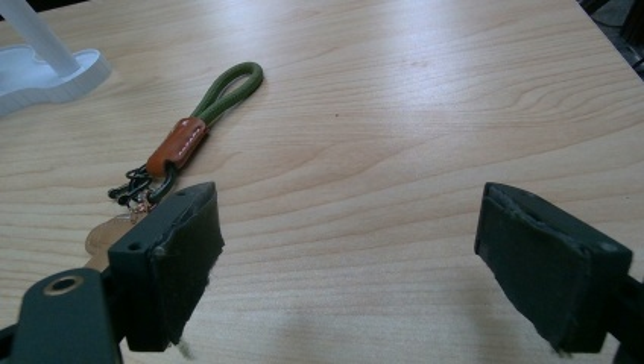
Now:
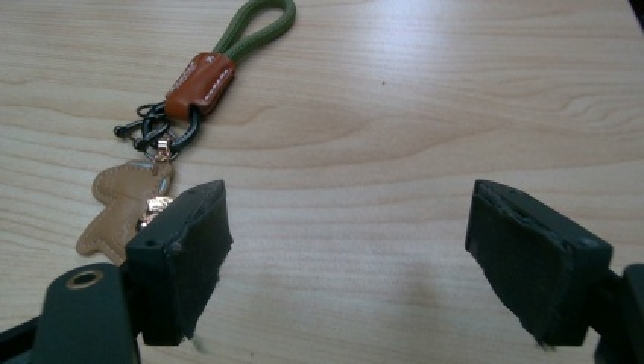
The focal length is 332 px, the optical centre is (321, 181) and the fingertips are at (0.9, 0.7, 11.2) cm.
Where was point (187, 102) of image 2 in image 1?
[163, 159]
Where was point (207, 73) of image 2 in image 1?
[182, 134]
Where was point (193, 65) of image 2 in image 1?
[173, 131]
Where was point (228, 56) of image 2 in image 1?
[201, 118]
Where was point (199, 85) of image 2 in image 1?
[174, 145]
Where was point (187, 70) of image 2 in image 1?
[168, 135]
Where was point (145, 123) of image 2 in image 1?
[131, 183]
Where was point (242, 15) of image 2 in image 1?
[216, 85]
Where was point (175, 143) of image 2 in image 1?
[153, 195]
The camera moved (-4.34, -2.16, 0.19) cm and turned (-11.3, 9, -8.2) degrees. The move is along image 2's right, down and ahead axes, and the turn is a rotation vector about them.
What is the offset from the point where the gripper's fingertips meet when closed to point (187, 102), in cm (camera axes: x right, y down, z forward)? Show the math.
Same point in image 1: (163, 159)
Lens distortion: small
With the camera's turn undone = (163, 159) rotated by (11.3, -9, 8.2) degrees = (95, 56)
Disparity in x = 95 − 187 = -92 px
Pixels from centre = 95 − 321 = -226 px
Depth = (focal length × move right − pixels from centre × move ahead) ÷ disparity = (332 × (-4.34) − (-226) × 0.19) ÷ (-92) = (-1440.88 − (-42.94)) ÷ (-92) = -1397.94 ÷ (-92) = 15.2 cm
Right of the camera = (x − centre x) × depth ÷ focal length = (187 − 321) × 15.2 ÷ 332 = -6.1 cm
Down from the camera = (y − centre y) × depth ÷ focal length = (102 − 181) × 15.2 ÷ 332 = -3.6 cm
Offset = (right, down, depth) − fingertips = (-6.1, -3.6, 15.2) − (0.9, 0.7, 11.2) = (-7.0, -4.3, 4.0) cm
Between the fingers? no
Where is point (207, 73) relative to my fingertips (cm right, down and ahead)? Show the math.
Same point in image 1: (182, 134)
Lens distortion: small
With the camera's turn undone = (182, 134) rotated by (11.3, -9, 8.2) degrees = (120, 30)
Disparity in x = 120 − 207 = -87 px
Pixels from centre = 120 − 321 = -201 px
Depth = (focal length × move right − pixels from centre × move ahead) ÷ disparity = (332 × (-4.34) − (-201) × 0.19) ÷ (-87) = (-1440.88 − (-38.19)) ÷ (-87) = -1402.69 ÷ (-87) = 16.1 cm
Right of the camera = (x − centre x) × depth ÷ focal length = (207 − 321) × 16.1 ÷ 332 = -5.5 cm
Down from the camera = (y − centre y) × depth ÷ focal length = (73 − 181) × 16.1 ÷ 332 = -5.2 cm
Offset = (right, down, depth) − fingertips = (-5.5, -5.2, 16.1) − (0.9, 0.7, 11.2) = (-6.4, -5.9, 4.9) cm
Between the fingers? no
